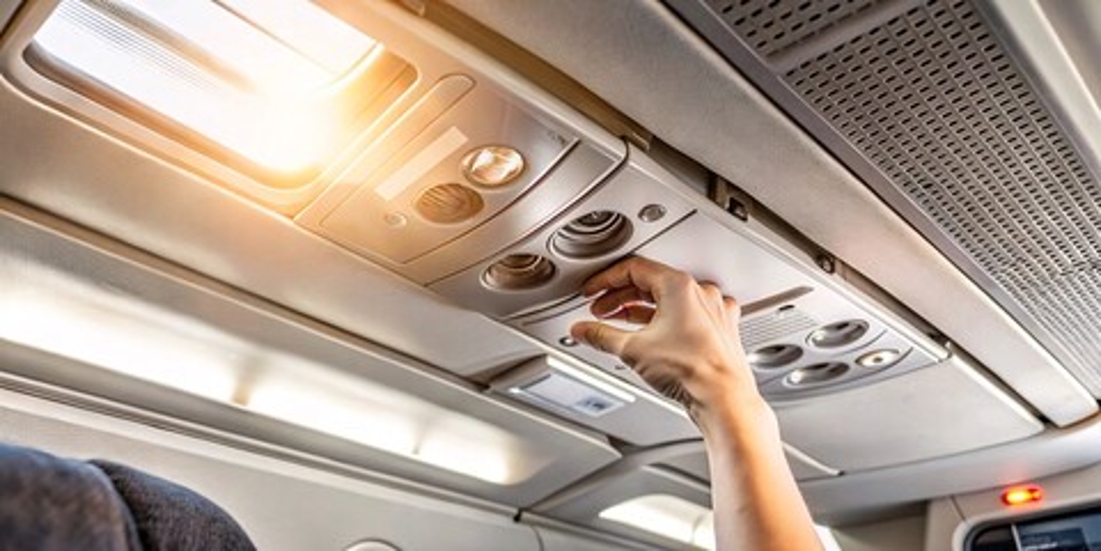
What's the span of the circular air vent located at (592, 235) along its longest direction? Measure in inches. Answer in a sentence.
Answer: Taking its longest dimension, the circular air vent located at (592, 235) measures about 2.2 inches.
